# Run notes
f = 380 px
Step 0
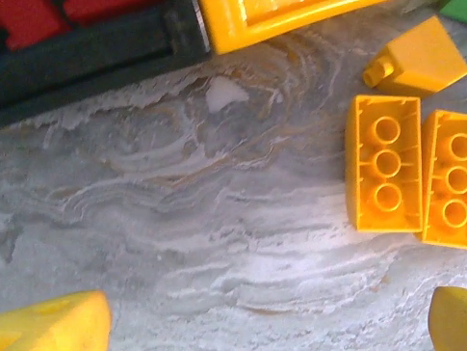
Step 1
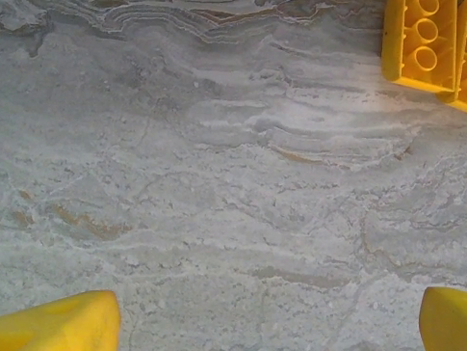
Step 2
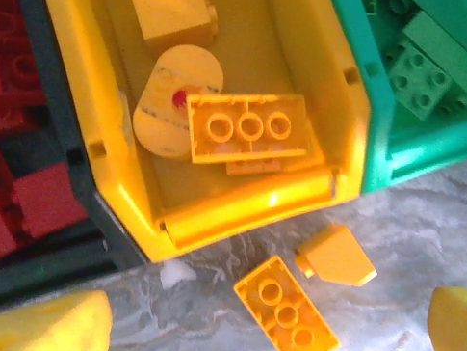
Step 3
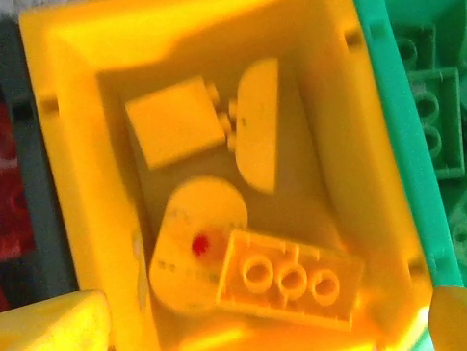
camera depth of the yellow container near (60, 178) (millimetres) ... 134
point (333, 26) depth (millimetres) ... 139
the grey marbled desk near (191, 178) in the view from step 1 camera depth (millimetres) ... 176
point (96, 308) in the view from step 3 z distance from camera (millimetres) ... 90
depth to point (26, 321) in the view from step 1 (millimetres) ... 77
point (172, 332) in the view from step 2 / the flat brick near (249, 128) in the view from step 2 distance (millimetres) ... 134
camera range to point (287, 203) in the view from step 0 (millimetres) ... 194
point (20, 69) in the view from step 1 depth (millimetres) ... 172
